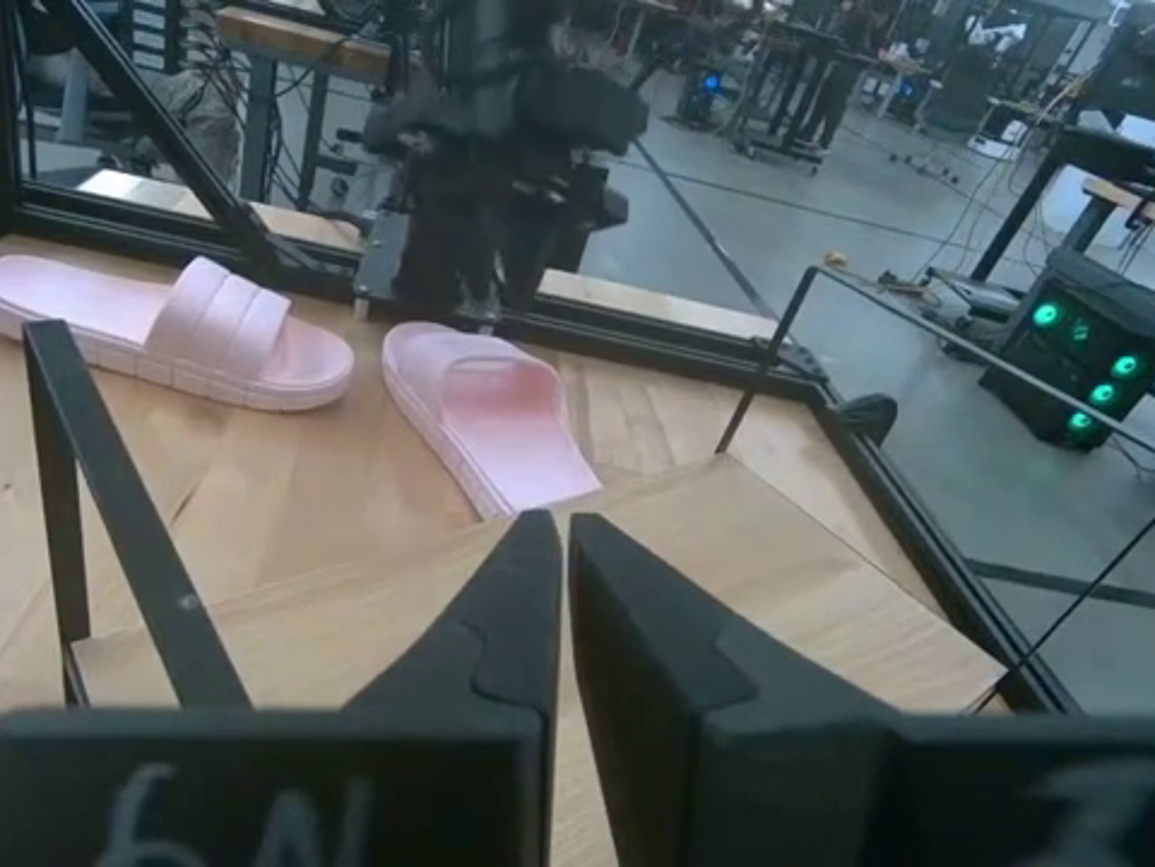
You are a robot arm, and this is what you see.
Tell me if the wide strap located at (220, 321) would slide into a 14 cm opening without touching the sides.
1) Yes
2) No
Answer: 1
